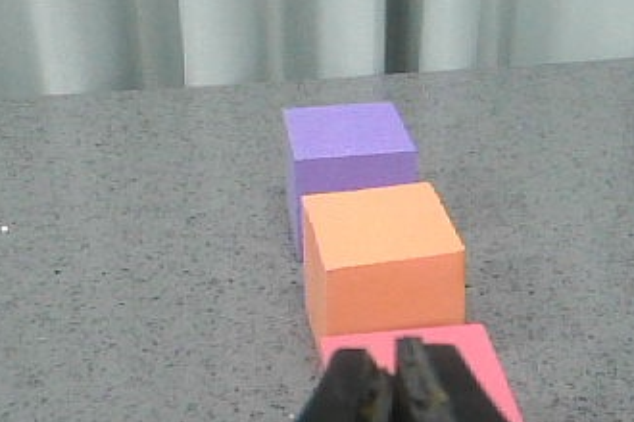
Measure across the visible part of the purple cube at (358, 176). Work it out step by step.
Actual span: about 6.4 cm
Endpoints: (289, 182), (417, 172)
Span in the image = sqrt((417 - 289)^2 + (182 - 172)^2) = 128 px
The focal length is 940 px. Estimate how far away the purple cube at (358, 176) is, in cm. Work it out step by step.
Depth = focal length * actual span / span in the image = 940 * 6.4 / 128 = 47.0 cm
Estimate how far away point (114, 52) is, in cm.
69.0
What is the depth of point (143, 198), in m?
0.539
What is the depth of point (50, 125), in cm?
61.8
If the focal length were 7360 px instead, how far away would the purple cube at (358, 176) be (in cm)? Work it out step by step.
Depth = focal length * actual span / span in the image = 7360 * 6.4 / 128 = 368.0 cm
